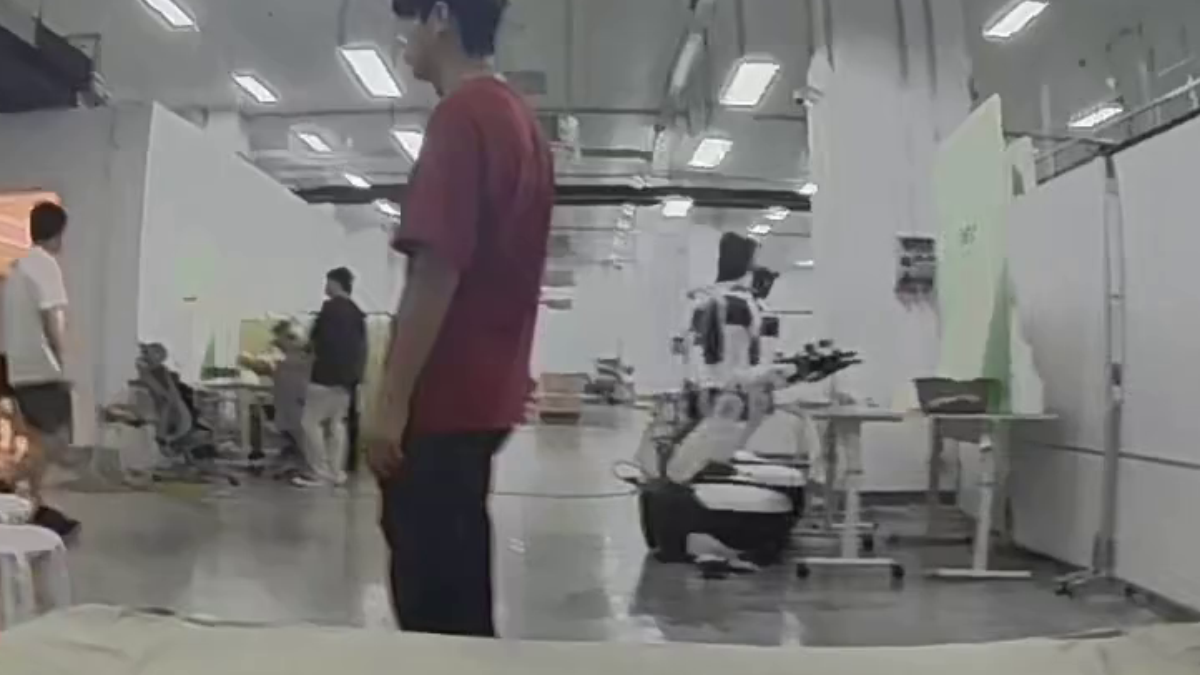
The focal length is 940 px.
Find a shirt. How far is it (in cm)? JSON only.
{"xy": [481, 192], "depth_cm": 165.4}
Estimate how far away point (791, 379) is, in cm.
433.9
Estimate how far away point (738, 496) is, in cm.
430.8
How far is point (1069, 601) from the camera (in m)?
3.296
